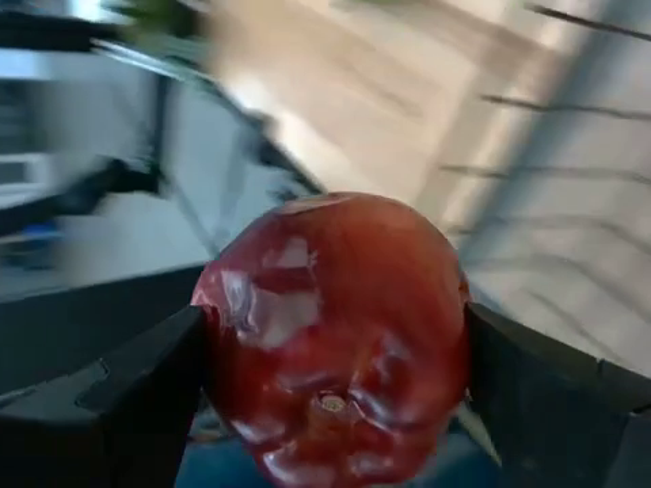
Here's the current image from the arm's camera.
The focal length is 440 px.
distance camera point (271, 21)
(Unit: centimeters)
About 45.3cm
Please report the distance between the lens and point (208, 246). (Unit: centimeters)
About 264.7cm
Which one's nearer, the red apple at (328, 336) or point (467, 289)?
The red apple at (328, 336)
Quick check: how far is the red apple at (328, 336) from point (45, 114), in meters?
About 5.640m
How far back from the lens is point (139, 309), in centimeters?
About 224.1cm
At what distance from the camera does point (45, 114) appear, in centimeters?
About 456.7cm
